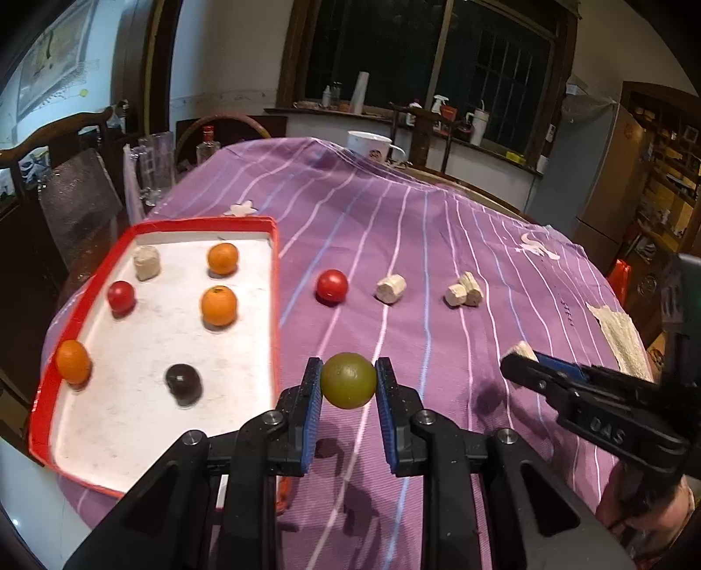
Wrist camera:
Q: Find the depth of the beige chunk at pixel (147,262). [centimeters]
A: approx. 22 centimeters
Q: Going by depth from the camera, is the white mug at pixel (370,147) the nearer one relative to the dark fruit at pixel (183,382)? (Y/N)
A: N
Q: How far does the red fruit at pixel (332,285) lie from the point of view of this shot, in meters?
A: approx. 0.25 meters
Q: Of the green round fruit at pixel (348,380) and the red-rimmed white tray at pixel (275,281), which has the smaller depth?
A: the green round fruit
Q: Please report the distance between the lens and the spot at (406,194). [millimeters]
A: approx. 526 millimeters
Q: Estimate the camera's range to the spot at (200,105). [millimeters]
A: approx. 1232 millimeters
